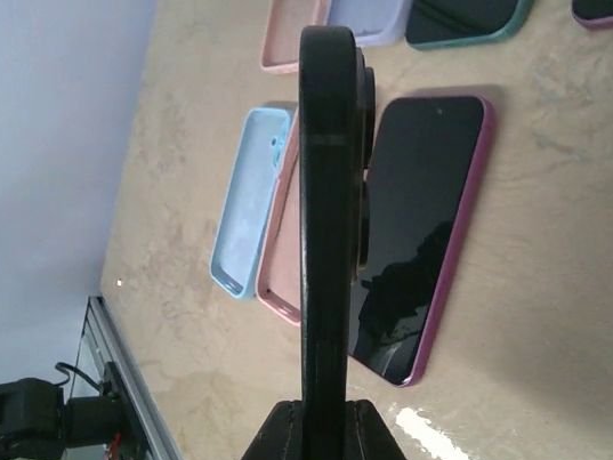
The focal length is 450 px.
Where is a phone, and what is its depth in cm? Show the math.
Pixel: (432, 143)
Opposite edges: (378, 373), (443, 97)
Apparent size = √((443 − 378)² + (373 − 97)²) = 284 px
Actual size ≈ 14.4 cm
Depth = focal length × actual size ÷ apparent size = 450 × 14.4 ÷ 284 = 22.8 cm
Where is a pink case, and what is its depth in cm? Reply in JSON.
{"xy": [290, 16], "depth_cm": 35.7}
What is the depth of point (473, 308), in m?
0.206
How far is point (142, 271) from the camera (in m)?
0.597
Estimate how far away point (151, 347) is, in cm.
54.0
